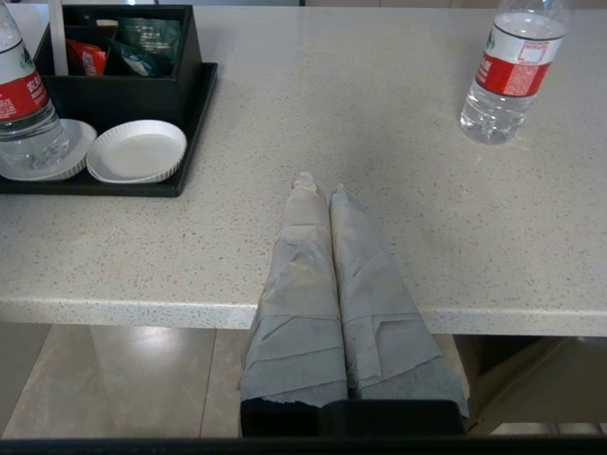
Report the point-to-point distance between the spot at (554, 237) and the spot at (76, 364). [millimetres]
1081 millimeters.
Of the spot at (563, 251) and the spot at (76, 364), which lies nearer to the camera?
The spot at (563, 251).
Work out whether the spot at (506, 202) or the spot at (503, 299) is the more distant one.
The spot at (506, 202).
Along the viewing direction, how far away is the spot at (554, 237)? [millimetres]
367 millimeters.
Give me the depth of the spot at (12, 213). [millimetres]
372 millimeters.
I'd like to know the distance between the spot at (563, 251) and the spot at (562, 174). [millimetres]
104 millimeters.
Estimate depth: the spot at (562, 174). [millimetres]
420 millimeters.
